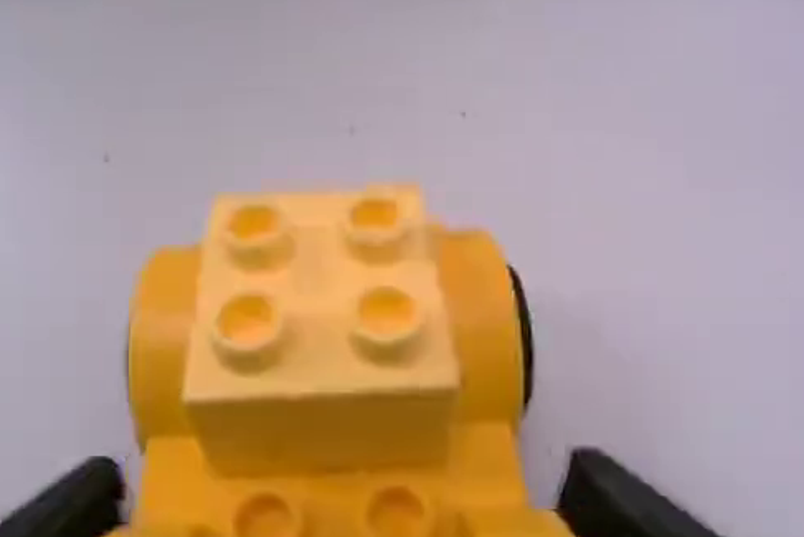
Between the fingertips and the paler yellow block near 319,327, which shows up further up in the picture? the paler yellow block near 319,327
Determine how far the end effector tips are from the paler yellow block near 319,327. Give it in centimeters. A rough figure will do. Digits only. 3
